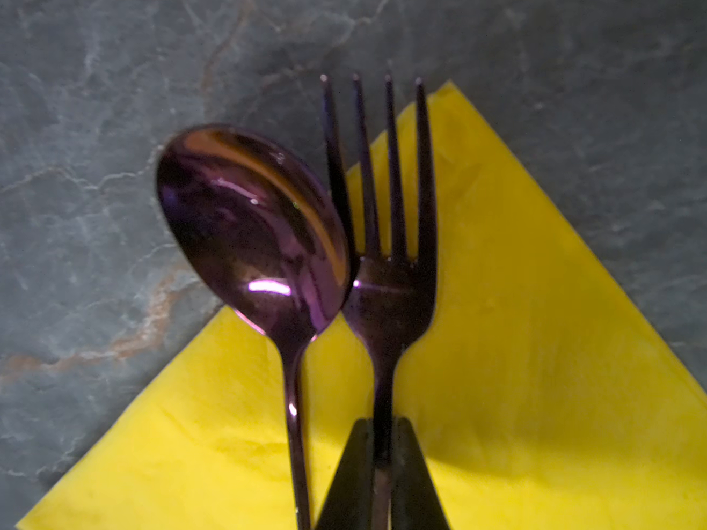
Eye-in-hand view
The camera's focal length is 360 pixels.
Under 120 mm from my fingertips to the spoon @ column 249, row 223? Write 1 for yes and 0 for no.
1
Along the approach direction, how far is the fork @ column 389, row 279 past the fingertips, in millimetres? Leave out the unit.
7
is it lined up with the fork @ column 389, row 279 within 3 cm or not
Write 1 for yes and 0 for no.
0
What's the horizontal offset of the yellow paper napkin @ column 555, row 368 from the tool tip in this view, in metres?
right 0.042
